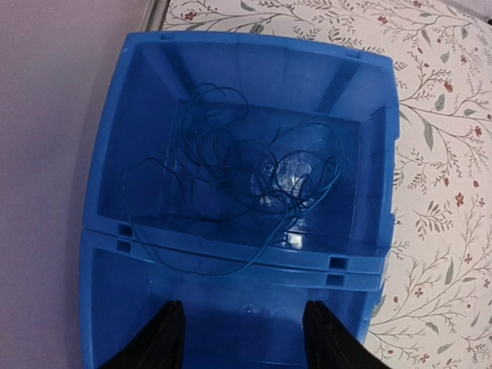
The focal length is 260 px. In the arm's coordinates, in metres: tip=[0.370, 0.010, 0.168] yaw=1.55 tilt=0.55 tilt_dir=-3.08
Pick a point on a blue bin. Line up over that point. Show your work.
Blue bin: at (294, 82)
Spot straight below the gripper: (249, 278)
Offset right in the image ≈ 0.038 m
Offset up in the image ≈ 0.146 m
Image right, in the arm's axes = (cos(yaw), sin(yaw)) = (cos(1.55), sin(1.55)) = (0.021, 1.000)
Image up, in the arm's axes = (-sin(yaw), cos(yaw)) = (-1.000, 0.021)
Move = offset right × image right + offset up × image up = 0.038 × (0.021, 1.000) + 0.146 × (-1.000, 0.021) = (-0.145, 0.041) m
New position = tip + move = (0.370, 0.010) + (-0.145, 0.041) = (0.225, 0.051) m
Distance to move = √((-0.145)² + 0.041²) = 0.151 m
Lined up to begin with (within 0.02 m)? 0.151 ≥ 0.02, so no
